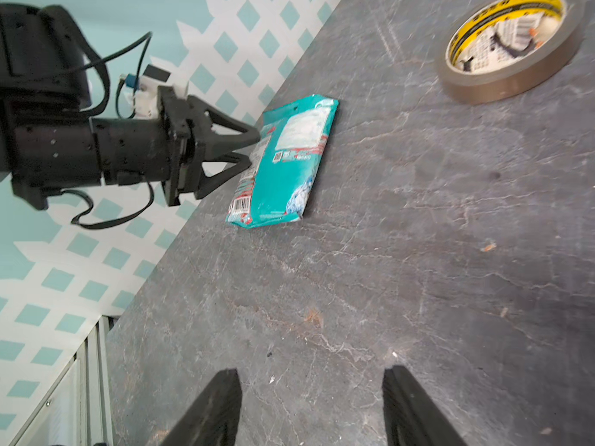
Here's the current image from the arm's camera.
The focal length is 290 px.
- camera-to-spot at pixel x=50, y=406 distance: 463 millimeters.
- camera-to-spot at pixel x=319, y=13 distance: 532 millimeters.
- camera-to-spot at pixel x=4, y=23 distance: 220 millimeters.
- camera-to-spot at pixel x=135, y=106 distance: 297 millimeters.
- camera-to-spot at pixel x=162, y=361 distance: 346 millimeters.
